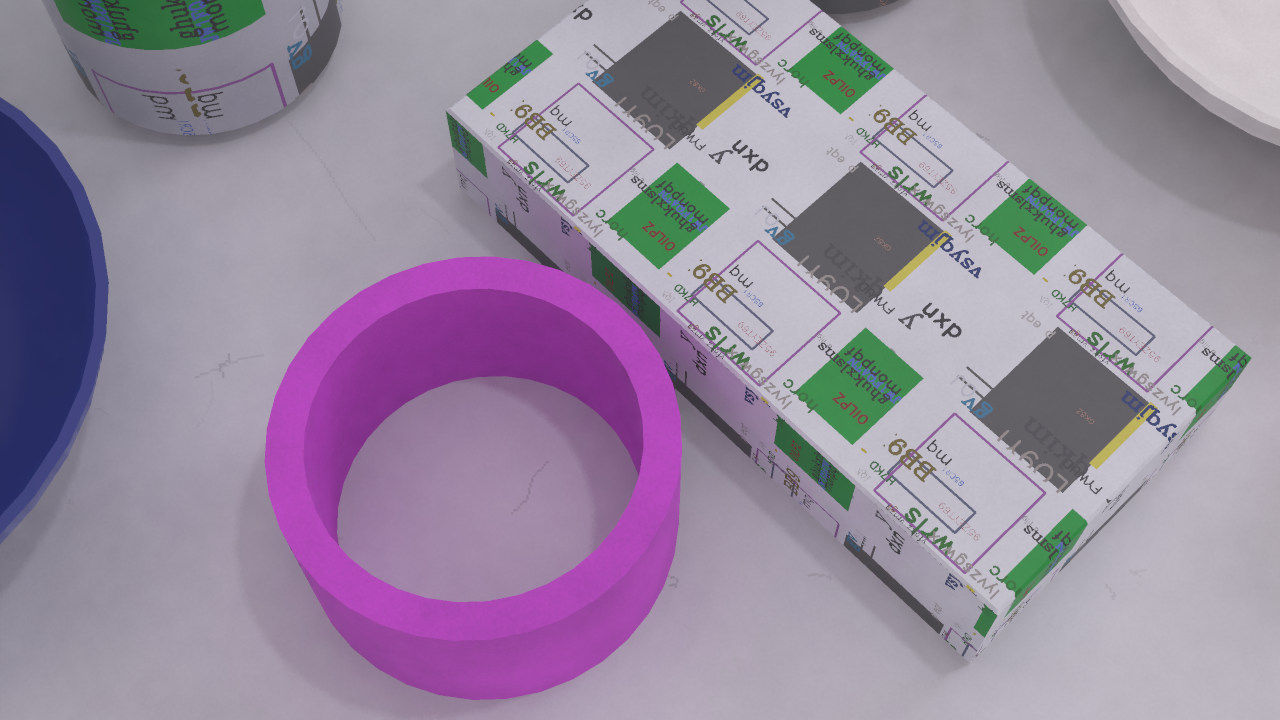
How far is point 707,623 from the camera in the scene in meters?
0.43

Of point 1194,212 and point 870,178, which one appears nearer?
point 870,178

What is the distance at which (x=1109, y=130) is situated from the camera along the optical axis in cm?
49.1

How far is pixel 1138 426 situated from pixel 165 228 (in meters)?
0.26

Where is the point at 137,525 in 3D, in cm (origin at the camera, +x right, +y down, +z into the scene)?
(-12.4, 4.1, 44.3)

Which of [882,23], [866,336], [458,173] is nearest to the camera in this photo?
[866,336]

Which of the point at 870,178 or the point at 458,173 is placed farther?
the point at 458,173

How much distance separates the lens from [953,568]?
39.6cm

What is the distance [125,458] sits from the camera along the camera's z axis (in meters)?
0.45

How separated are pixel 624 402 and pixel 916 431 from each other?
0.07m

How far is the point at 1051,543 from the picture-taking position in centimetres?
39.9

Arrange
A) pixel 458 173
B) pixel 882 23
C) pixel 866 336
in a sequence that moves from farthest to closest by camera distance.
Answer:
pixel 882 23 → pixel 458 173 → pixel 866 336

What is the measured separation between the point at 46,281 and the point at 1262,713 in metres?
0.32

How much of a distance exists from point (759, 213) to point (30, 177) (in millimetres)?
182

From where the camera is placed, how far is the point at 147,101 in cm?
47.2

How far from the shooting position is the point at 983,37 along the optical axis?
50.5 cm

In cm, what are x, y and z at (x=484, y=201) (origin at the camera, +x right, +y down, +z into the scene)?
(-4.1, -4.2, 47.5)

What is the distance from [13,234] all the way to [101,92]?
4.8 centimetres

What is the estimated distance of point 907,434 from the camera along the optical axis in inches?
16.15

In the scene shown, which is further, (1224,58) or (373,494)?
(1224,58)

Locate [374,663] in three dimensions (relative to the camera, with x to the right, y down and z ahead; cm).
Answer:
(-6.3, 7.2, 42.3)

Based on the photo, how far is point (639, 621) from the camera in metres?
0.43

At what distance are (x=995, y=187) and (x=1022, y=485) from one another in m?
0.08
